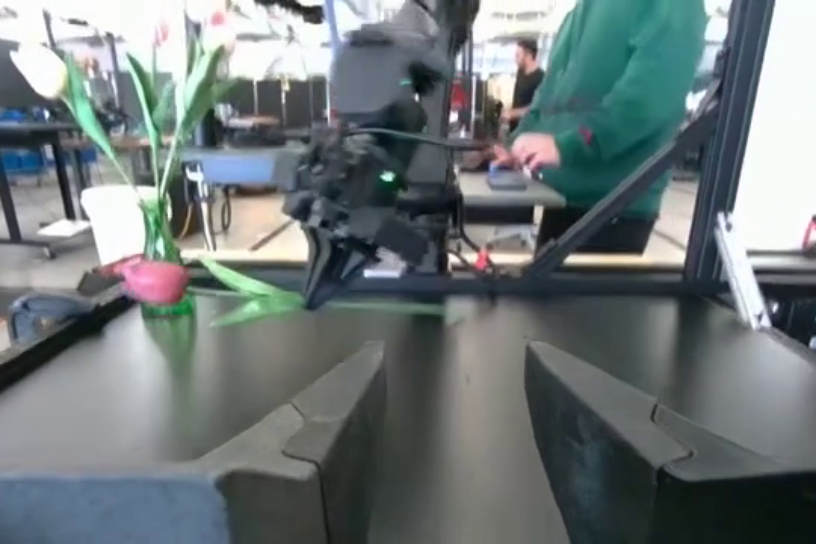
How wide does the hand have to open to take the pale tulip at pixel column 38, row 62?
3.5 cm
